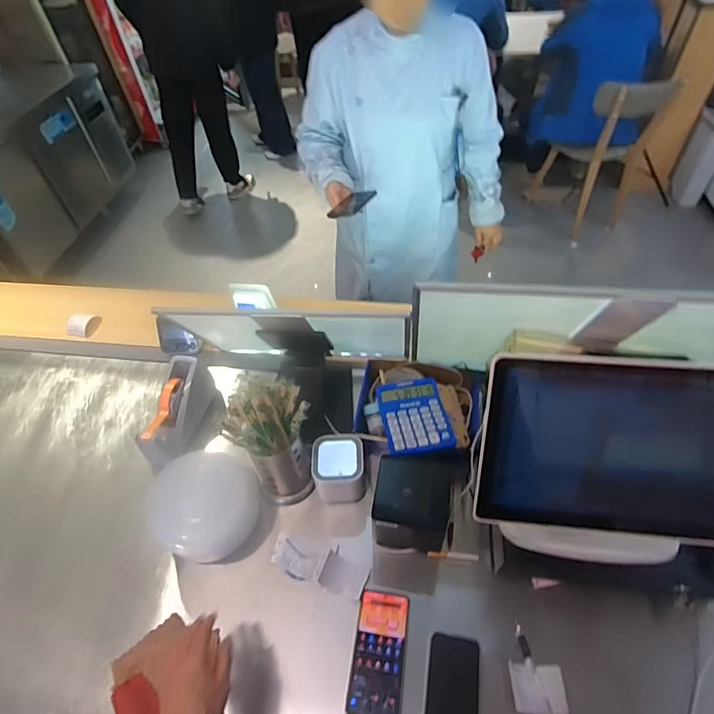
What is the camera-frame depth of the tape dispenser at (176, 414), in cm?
93.5
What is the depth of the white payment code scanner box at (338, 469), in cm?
82.6
